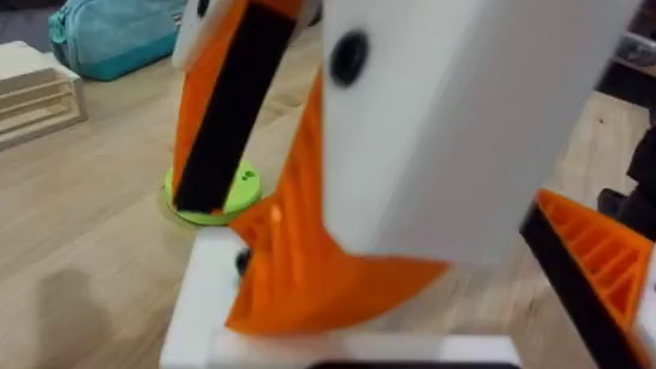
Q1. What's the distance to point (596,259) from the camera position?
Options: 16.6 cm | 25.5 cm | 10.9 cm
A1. 10.9 cm

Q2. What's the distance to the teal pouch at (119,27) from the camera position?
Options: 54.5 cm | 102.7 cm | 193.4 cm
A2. 54.5 cm

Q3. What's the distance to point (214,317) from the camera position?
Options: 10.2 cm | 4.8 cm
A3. 10.2 cm

